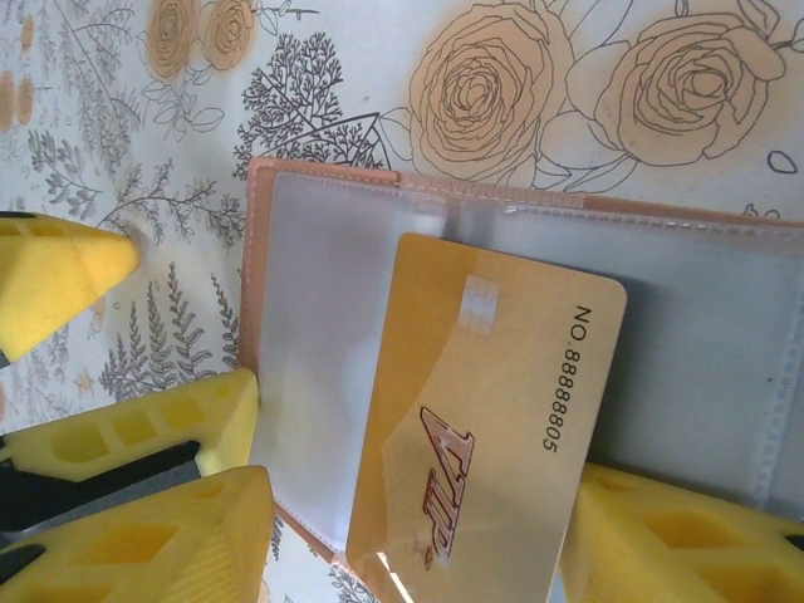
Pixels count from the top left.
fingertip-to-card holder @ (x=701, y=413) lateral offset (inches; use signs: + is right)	1.9
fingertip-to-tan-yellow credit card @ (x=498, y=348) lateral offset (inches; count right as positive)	0.6
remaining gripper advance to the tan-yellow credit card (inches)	0.4
